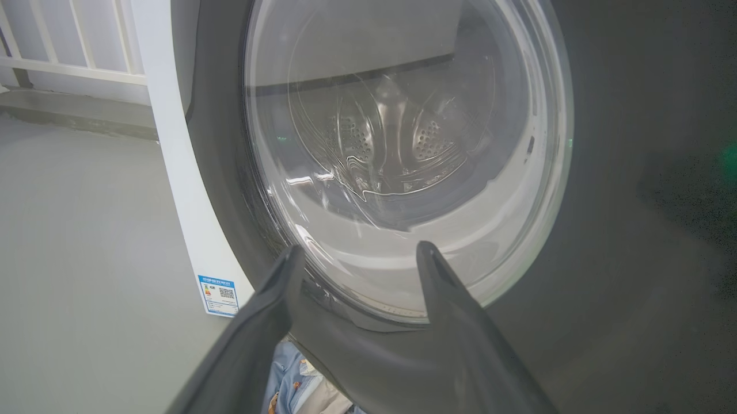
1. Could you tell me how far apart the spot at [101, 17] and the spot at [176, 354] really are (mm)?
1262 mm
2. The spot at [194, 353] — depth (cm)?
51.0 cm
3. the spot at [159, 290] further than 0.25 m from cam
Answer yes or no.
yes
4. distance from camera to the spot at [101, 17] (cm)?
100.3 cm
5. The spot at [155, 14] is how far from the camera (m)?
0.292 m
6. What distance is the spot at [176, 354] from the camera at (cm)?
50.3 cm
